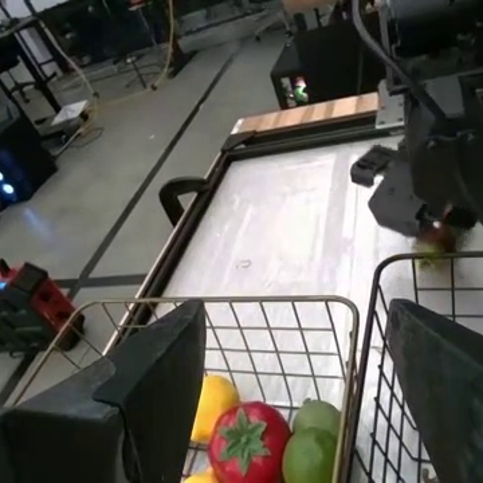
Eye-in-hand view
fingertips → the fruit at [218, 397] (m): 0.314
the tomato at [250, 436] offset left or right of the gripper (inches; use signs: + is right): -0.6
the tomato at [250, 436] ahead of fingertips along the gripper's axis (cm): 16.8
